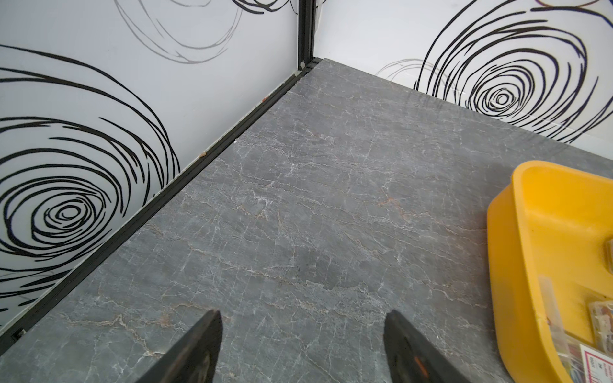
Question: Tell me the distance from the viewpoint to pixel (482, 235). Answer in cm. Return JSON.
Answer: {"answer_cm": 29.0}

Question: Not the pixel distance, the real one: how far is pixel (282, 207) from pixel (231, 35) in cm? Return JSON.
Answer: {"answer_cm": 28.7}

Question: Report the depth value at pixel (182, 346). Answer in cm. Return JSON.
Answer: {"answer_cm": 7.0}

